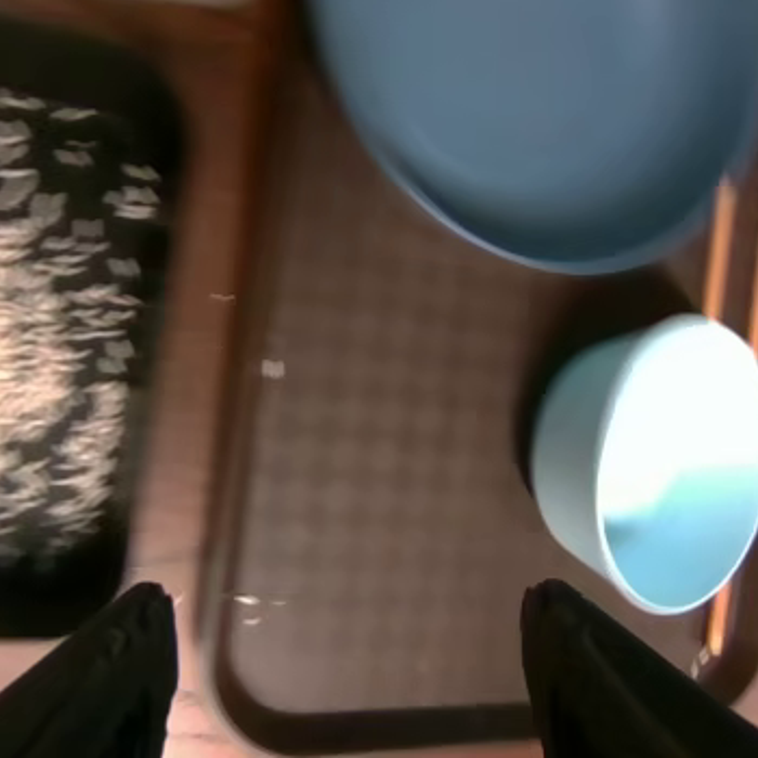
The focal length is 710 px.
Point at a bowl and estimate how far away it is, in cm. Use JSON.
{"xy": [657, 432], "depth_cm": 33.2}
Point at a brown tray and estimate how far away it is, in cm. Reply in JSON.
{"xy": [384, 544], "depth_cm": 29.9}
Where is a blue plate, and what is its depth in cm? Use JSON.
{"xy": [557, 96], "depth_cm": 31.0}
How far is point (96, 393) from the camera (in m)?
0.254
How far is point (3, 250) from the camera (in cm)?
24.0
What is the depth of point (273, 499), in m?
0.280
